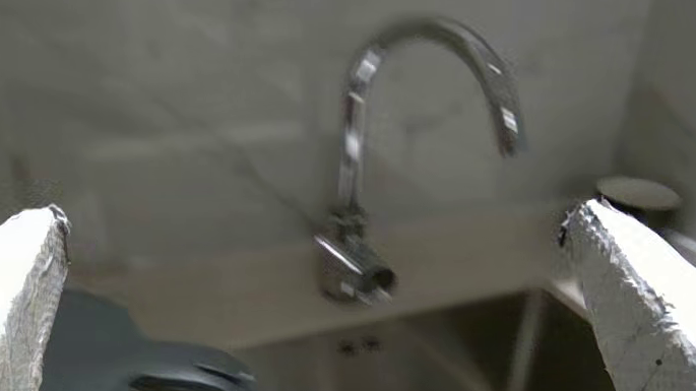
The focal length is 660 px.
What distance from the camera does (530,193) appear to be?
907 millimetres

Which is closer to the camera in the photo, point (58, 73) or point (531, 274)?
point (58, 73)

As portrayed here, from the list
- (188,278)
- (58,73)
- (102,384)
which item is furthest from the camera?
(188,278)

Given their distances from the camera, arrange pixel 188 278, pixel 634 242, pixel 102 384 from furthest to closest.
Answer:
pixel 188 278 > pixel 102 384 > pixel 634 242

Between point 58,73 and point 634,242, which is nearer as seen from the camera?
point 634,242

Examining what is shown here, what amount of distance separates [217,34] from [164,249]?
0.24 meters

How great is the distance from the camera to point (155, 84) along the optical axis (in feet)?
2.08

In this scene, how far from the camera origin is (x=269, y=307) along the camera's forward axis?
0.73 meters

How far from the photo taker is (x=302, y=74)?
699mm

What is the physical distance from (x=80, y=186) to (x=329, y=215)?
265 mm

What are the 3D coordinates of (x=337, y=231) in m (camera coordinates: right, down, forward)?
(-0.012, 0.040, 0.724)

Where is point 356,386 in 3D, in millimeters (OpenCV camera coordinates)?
(9, 226, 767)

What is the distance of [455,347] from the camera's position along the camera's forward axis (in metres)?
0.81

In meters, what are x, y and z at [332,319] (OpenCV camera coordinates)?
(-0.017, 0.139, 0.728)

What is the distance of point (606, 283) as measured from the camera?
10.5 centimetres

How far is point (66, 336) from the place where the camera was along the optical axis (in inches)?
11.73

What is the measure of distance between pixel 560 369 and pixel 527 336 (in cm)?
5.5

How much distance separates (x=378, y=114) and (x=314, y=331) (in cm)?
25.1

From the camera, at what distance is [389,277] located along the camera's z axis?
704mm

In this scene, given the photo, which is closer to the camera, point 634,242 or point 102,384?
point 634,242

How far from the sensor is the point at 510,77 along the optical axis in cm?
81.1

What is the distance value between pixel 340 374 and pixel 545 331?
0.861ft

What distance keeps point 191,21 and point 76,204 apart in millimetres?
214
